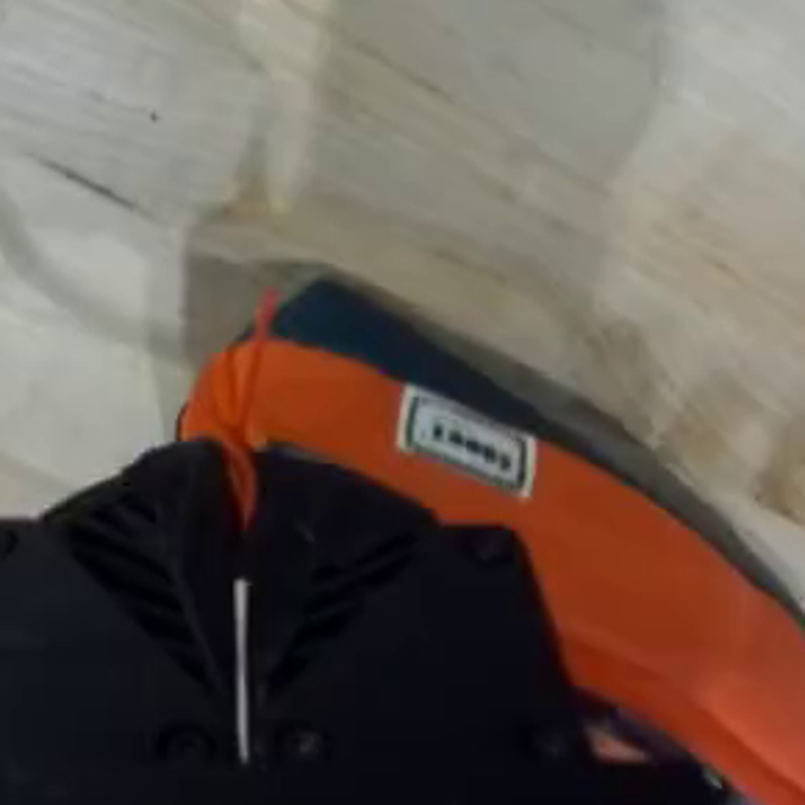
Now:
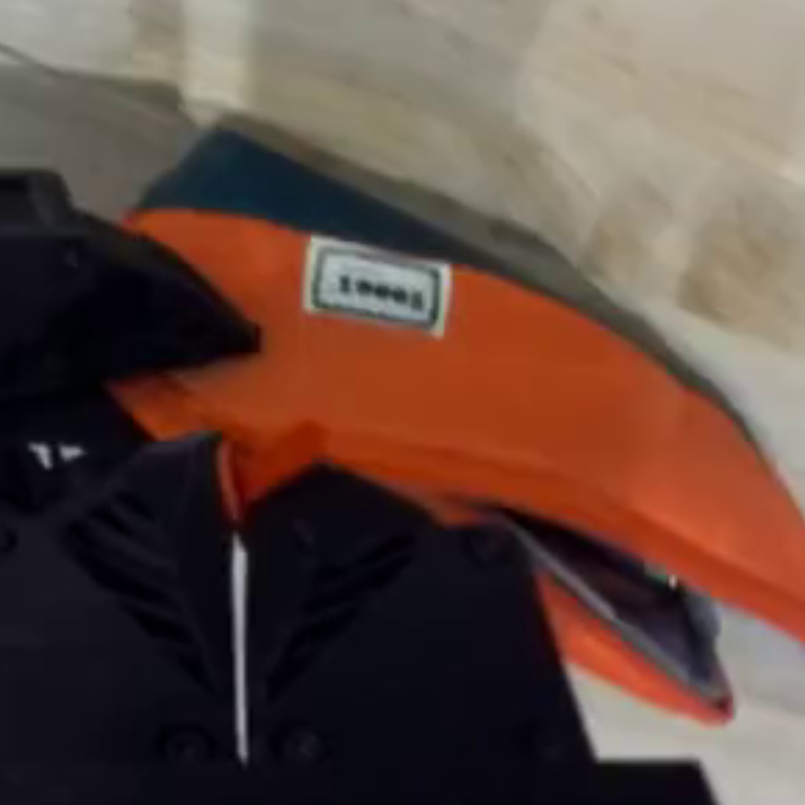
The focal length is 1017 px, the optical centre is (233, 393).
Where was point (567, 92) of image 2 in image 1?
[660, 286]
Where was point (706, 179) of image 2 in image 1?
[791, 380]
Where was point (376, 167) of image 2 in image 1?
[462, 339]
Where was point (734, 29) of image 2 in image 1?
out of view
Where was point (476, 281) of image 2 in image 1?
[556, 467]
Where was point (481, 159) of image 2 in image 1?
[567, 341]
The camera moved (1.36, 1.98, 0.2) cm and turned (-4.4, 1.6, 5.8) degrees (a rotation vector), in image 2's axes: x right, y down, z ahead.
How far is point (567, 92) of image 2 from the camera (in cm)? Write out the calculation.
Same point in image 1: (660, 286)
Lens distortion: small
Corrected for the turn = (660, 286) rotated by (4.4, -1.6, -5.8) degrees = (615, 167)
Disparity in y = 167 - 92 = 75 px
Pixels from centre = 167 - 393 = -226 px
Depth = (focal length * move down - pixels from centre * move ahead) / disparity = (1017 * 1.98 - (-226) * 0.2) / 75 = (2013.66 - (-45.2)) / 75 = 2058.86 / 75 = 27.5 cm
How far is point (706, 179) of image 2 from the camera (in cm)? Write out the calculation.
Same point in image 1: (791, 380)
Lens distortion: small
Corrected for the turn = (791, 380) rotated by (4.4, -1.6, -5.8) degrees = (750, 248)
Disparity in y = 248 - 179 = 69 px
Pixels from centre = 248 - 393 = -145 px
Depth = (focal length * move down - pixels from centre * move ahead) / disparity = (1017 * 1.98 - (-145) * 0.2) / 69 = (2013.66 - (-29)) / 69 = 2042.66 / 69 = 29.6 cm
